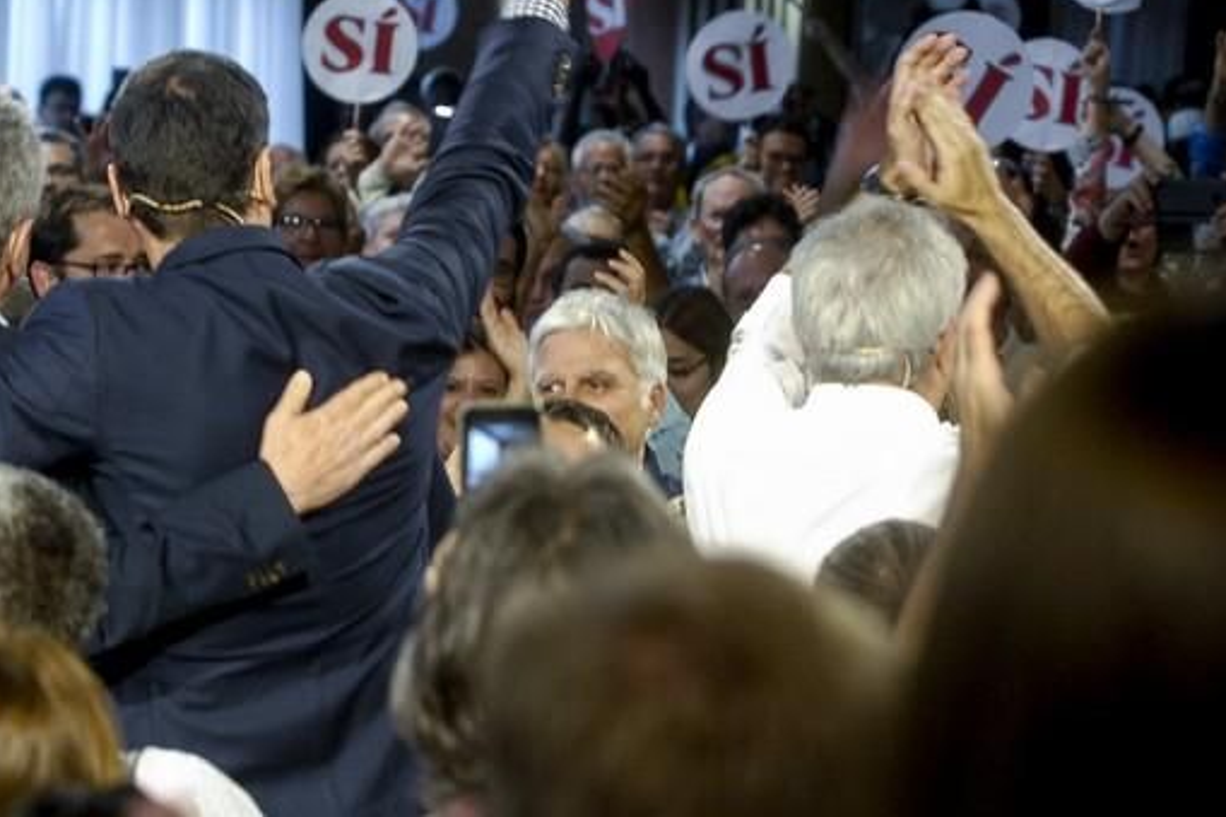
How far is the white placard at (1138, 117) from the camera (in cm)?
1204.7
